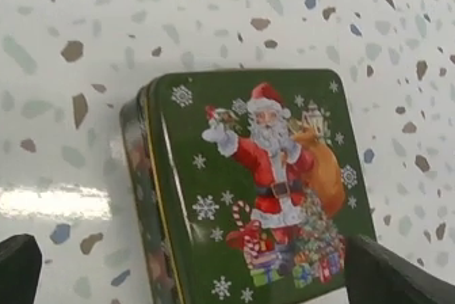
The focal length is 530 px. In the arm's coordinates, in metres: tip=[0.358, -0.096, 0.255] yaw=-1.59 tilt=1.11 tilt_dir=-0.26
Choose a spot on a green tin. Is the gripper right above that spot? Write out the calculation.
Green tin: at (244, 162)
Where the gripper would land: (52, 262)
Offset right in the picture ≈ 0.114 m
Offset up in the picture ≈ 0.067 m
Picture right, in the arm's axes = (cos(yaw), sin(yaw)) = (cos(-1.59), sin(-1.59)) = (-0.019, -1.000)
Picture up, in the arm's axes = (-sin(yaw), cos(yaw)) = (1.000, -0.019)
Move = offset right · picture right + offset up · picture up = 0.114 · (-0.019, -1.000) + 0.067 · (1.000, -0.019) = (0.065, -0.115) m
New position = tip + move = (0.358, -0.096) + (0.065, -0.115) = (0.423, -0.211) m
Length of the move = √(0.065² + (-0.115)²) = 0.132 m
Lined up (within 0.02 m)? 0.132 ≥ 0.02, so no
